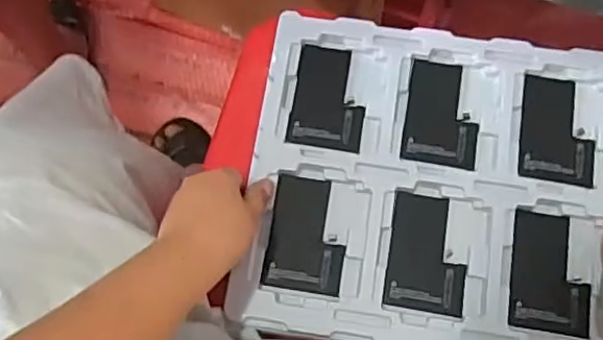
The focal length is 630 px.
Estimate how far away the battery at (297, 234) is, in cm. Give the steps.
Edges: (317, 180), (299, 291)
Actual span ≈ 9.4 cm
Apparent span = √((317 − 299)² + (291 − 180)²) = 112 px
Depth = focal length × actual span / apparent span = 630 × 9.4 / 112 = 52.9 cm
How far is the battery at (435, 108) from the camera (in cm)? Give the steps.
Edges: (440, 63), (440, 165)
Actual span ≈ 8.9 cm
Apparent span = 165 − 63 = 102 px
Depth = focal length × actual span / apparent span = 630 × 8.9 / 102 = 55.0 cm
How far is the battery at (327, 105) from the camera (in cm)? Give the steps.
Edges: (337, 49), (321, 147)
Actual span ≈ 8.8 cm
Apparent span = √((337 − 321)² + (147 − 49)²) = 99 px
Depth = focal length × actual span / apparent span = 630 × 8.8 / 99 = 56.0 cm
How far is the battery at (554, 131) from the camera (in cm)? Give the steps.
Edges: (557, 79), (557, 182)
Actual span ≈ 9.0 cm
Apparent span = 182 − 79 = 103 px
Depth = focal length × actual span / apparent span = 630 × 9.0 / 103 = 55.0 cm
